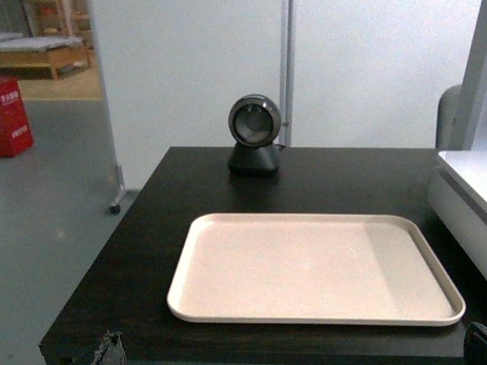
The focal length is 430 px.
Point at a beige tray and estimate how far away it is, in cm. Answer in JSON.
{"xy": [322, 269], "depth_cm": 50.5}
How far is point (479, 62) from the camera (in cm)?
64.3
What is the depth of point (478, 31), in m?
0.640
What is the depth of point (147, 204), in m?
0.668
